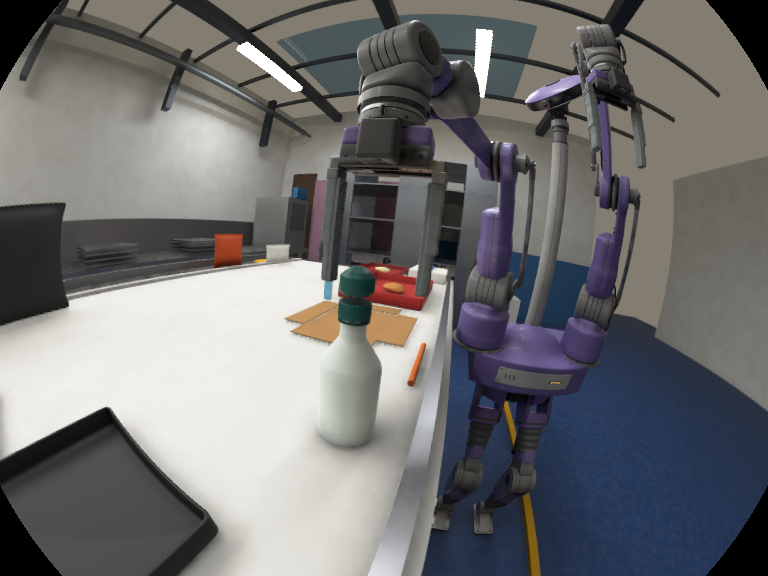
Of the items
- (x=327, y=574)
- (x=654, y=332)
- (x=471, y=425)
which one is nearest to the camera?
(x=327, y=574)

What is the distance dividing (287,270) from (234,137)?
4008mm

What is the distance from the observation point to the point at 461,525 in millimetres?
761

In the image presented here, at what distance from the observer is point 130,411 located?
187 mm

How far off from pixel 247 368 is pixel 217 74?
497.2 centimetres

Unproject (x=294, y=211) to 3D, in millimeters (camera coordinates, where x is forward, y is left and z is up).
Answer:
(2946, 1088, 930)

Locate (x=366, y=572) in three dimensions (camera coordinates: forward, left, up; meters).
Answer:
(0.106, 0.013, -0.206)

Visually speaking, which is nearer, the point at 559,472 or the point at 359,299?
the point at 359,299

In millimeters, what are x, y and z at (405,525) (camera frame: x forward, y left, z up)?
(135, -16, -175)

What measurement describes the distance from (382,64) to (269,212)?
10.290 ft

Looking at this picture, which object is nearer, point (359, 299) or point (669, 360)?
point (359, 299)

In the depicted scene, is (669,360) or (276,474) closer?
(276,474)

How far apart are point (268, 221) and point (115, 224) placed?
1.854m

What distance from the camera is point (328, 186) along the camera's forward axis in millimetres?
230

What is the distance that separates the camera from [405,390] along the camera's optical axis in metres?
0.379

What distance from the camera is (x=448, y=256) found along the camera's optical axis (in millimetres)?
4588

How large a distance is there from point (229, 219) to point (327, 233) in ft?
15.729

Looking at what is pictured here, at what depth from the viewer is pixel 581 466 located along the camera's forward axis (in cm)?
99.0

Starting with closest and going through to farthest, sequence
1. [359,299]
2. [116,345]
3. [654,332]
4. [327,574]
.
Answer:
1. [327,574]
2. [359,299]
3. [116,345]
4. [654,332]

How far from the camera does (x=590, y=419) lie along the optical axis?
1.430 metres

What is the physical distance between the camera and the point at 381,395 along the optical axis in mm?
359

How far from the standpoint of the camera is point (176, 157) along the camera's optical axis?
8.503 feet

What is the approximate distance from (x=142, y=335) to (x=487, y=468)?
5.175 ft
